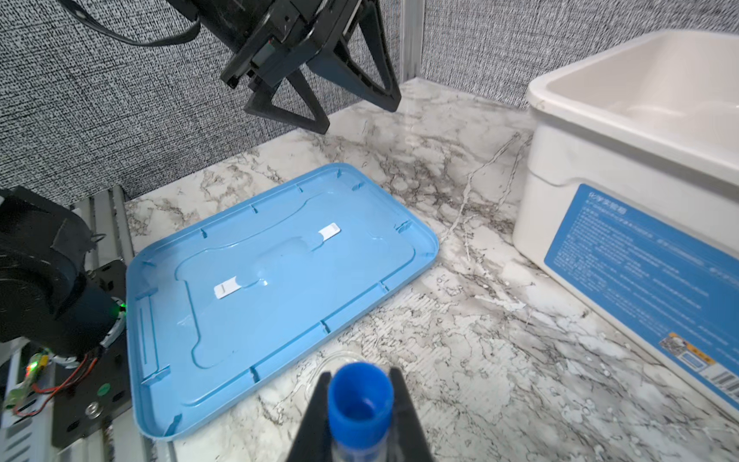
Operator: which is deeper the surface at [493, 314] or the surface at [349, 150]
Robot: surface at [349, 150]
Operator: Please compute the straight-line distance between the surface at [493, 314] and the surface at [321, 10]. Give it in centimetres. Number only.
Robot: 28.2
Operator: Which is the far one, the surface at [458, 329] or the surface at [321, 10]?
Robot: surface at [458, 329]
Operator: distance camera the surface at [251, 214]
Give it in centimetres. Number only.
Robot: 41.4
